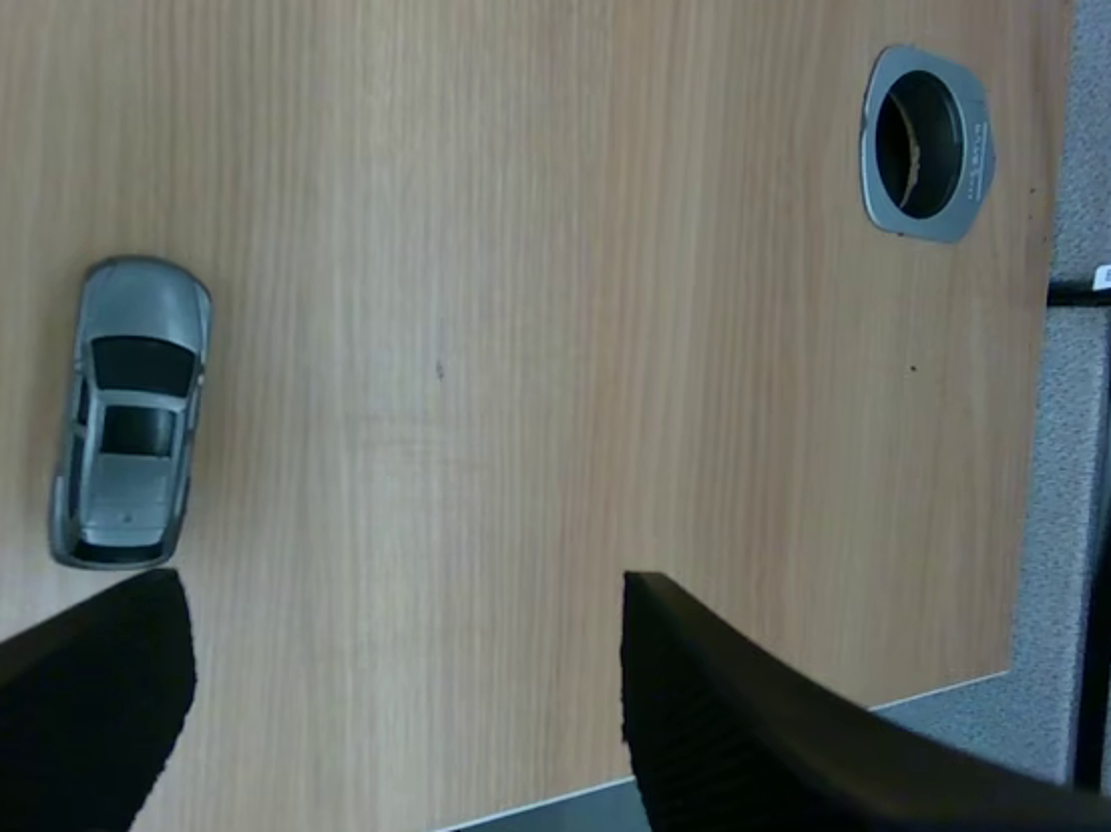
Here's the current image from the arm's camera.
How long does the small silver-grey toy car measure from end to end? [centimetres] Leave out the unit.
6
